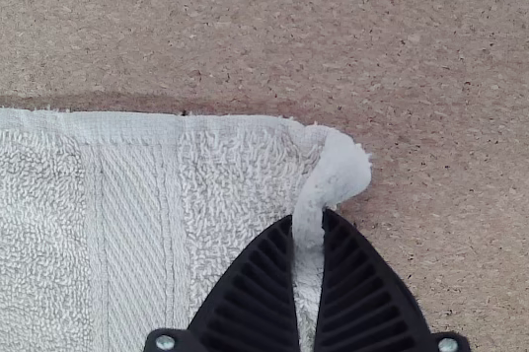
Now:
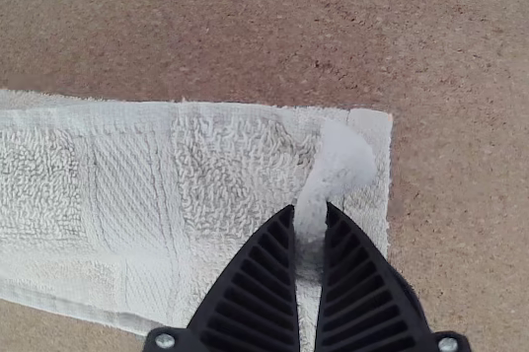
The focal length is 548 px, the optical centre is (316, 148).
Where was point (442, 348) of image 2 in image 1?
on the gripper
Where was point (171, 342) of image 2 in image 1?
on the gripper
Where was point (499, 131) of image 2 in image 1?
out of view
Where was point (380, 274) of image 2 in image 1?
on the gripper
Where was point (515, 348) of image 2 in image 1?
out of view
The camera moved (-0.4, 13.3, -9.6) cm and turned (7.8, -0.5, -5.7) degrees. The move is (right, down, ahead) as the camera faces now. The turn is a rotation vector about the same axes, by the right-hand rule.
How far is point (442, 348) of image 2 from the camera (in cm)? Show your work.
Match in image 1: it moves with the camera, so can't triangulate
Depth: about 9.3 cm
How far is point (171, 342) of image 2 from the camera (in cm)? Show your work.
Match in image 1: it moves with the camera, so can't triangulate
Depth: about 9.1 cm
